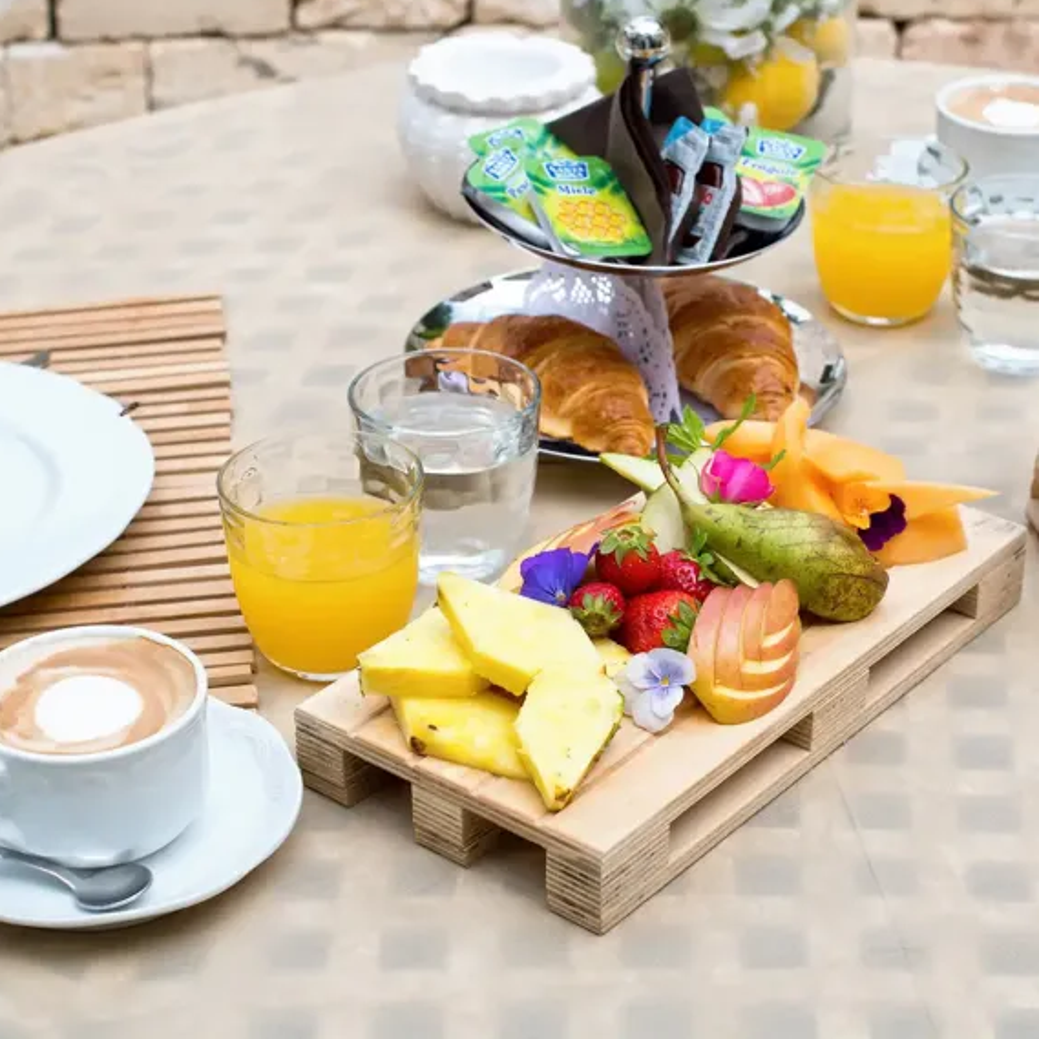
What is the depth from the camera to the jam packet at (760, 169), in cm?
141.0
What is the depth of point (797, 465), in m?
1.280
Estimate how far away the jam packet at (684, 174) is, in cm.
139.3
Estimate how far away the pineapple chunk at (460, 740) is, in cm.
116.6
